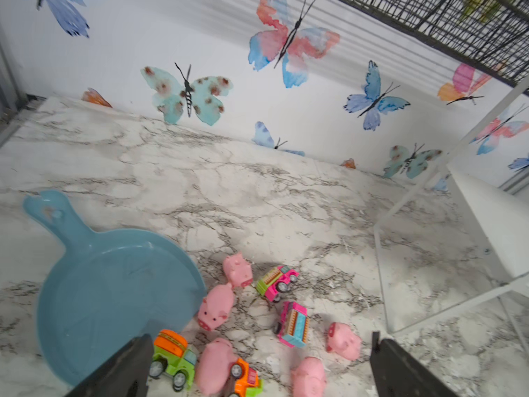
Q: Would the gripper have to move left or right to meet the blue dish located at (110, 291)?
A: left
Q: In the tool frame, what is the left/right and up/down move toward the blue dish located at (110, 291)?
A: left by 156 millimetres, then down by 89 millimetres
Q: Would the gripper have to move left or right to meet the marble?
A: left
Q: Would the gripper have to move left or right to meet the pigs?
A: left
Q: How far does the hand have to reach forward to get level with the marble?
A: 296 millimetres
